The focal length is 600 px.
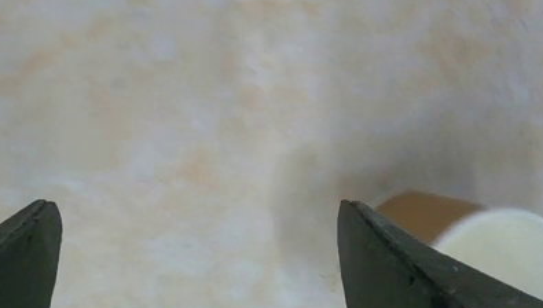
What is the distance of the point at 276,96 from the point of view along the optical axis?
336 mm

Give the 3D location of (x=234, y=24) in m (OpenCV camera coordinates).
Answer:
(-0.021, -0.070, 0.321)

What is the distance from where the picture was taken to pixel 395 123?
0.362m

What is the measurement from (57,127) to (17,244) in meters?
0.202

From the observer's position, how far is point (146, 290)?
0.331 m

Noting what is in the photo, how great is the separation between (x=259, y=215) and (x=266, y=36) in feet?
0.332

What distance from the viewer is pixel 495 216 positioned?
28.4cm

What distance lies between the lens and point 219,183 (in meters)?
0.334

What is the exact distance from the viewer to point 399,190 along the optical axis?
37.0 cm

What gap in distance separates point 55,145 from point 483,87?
254 mm

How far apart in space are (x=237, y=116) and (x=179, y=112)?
0.107 ft

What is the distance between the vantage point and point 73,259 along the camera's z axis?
12.37 inches

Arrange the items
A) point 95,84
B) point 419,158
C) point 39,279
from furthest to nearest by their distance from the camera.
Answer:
point 419,158
point 95,84
point 39,279

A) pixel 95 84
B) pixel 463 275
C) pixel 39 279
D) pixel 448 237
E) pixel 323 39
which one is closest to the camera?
pixel 463 275

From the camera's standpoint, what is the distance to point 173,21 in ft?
1.019

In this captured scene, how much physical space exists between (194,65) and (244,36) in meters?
0.032

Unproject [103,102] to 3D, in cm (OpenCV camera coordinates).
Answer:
(-8.9, -2.7, 30.6)

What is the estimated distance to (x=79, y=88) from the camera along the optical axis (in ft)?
0.985

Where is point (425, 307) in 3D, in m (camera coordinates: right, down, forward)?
(0.023, 0.024, 0.095)

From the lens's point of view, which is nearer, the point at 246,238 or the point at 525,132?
the point at 246,238

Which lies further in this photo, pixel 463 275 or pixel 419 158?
pixel 419 158

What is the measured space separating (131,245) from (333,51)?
0.515 feet

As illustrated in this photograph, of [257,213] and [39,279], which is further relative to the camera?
[257,213]
